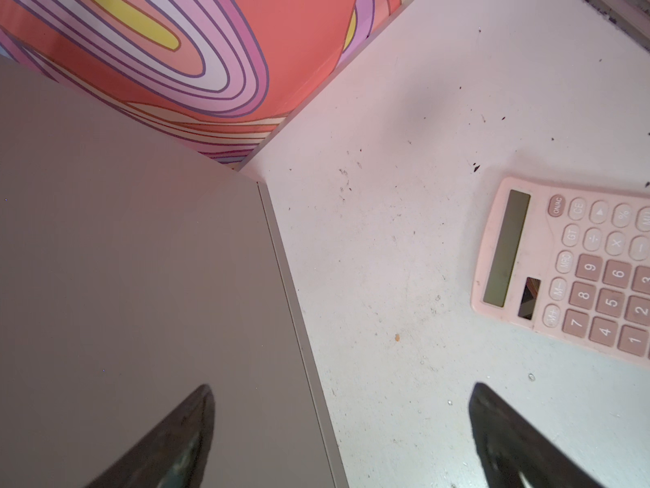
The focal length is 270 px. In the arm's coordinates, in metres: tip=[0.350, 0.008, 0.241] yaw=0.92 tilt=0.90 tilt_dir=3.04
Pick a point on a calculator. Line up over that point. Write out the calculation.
Calculator: at (595, 270)
Going straight down, the gripper lands at: (457, 348)
Offset right in the picture ≈ 0.114 m
Offset up in the picture ≈ 0.062 m
Picture right, in the arm's axes = (cos(yaw), sin(yaw)) = (cos(0.92), sin(0.92)) = (0.606, 0.796)
Picture up, in the arm's axes = (-sin(yaw), cos(yaw)) = (-0.796, 0.606)
Move = offset right × picture right + offset up × picture up = 0.114 × (0.606, 0.796) + 0.062 × (-0.796, 0.606) = (0.020, 0.128) m
Goal = tip + move = (0.350, 0.008) + (0.020, 0.128) = (0.370, 0.136) m
Distance to move = √(0.020² + 0.128²) = 0.130 m
Lined up before the move (within 0.02 m)? 0.130 ≥ 0.02, so no
